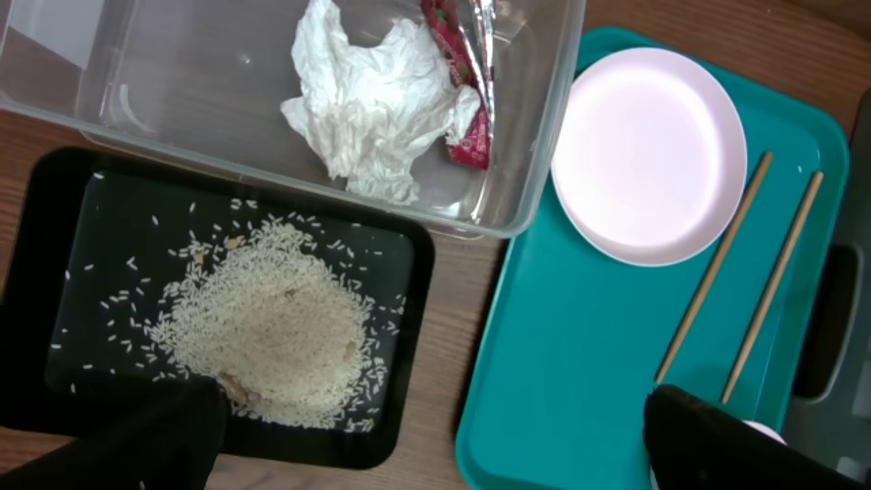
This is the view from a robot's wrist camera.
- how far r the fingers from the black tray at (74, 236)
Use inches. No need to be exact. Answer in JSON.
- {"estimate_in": 14}
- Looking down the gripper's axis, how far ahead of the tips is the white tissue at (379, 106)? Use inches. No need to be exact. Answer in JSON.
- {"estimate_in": 11}
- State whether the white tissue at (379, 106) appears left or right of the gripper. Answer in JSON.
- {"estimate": "left"}
